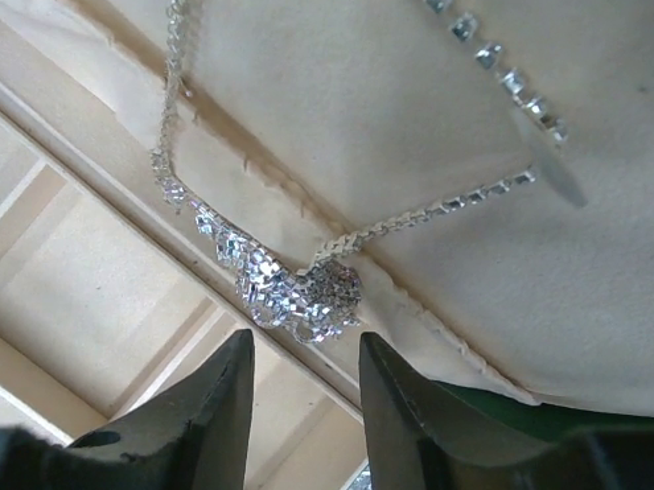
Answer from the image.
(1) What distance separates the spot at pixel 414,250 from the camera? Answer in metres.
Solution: 0.109
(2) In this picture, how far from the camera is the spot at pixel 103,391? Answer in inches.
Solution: 8.4
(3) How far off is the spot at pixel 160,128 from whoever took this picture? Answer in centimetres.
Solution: 13.0
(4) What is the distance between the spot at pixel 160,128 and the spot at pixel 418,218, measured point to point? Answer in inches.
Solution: 2.8
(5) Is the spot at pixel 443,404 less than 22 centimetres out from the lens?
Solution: yes
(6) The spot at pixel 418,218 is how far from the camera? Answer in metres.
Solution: 0.096
